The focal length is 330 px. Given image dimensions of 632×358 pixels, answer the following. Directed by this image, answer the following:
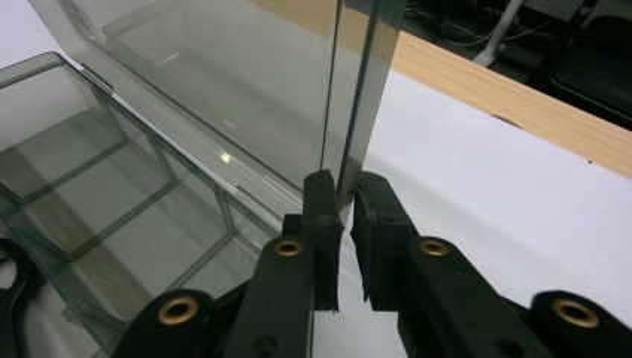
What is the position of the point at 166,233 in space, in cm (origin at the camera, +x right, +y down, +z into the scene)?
(-7.7, 2.8, 16.7)

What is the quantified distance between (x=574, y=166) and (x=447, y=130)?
8.1cm

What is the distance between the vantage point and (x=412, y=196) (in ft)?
0.62

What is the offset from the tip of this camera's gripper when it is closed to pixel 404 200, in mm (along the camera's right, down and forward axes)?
(43, 6, 75)

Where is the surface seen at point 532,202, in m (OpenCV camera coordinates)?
(0.129, 0.014, 0.191)

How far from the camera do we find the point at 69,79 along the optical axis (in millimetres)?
196

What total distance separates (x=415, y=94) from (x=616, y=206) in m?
0.14

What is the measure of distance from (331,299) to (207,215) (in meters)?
0.12

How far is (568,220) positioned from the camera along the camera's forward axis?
0.606 ft

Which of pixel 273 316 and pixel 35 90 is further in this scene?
pixel 35 90

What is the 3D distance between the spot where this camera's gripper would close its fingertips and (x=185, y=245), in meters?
0.09

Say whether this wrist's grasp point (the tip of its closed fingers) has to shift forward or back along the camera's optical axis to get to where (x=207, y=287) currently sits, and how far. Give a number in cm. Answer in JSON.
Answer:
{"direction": "forward", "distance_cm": 3.9}

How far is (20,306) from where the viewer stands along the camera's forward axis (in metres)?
0.14

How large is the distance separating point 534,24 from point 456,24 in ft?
1.08

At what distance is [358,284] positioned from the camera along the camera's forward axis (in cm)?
15.7

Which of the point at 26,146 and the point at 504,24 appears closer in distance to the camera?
the point at 26,146

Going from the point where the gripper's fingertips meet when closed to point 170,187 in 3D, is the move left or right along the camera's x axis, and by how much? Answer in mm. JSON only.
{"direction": "left", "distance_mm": 91}

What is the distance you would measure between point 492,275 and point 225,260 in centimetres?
13.4

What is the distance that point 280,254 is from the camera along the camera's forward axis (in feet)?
0.23

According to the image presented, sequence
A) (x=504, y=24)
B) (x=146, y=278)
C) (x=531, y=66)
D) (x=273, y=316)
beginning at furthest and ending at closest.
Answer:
(x=531, y=66) > (x=504, y=24) > (x=146, y=278) > (x=273, y=316)

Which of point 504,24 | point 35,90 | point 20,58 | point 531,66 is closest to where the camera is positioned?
point 35,90

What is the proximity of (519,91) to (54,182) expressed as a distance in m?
0.36

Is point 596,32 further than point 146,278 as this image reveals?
Yes

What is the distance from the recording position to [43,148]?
194 millimetres

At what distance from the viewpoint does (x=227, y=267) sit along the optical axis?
158 millimetres

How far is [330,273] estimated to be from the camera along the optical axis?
0.08 meters

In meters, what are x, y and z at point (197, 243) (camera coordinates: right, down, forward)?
(-0.060, 0.033, 0.164)
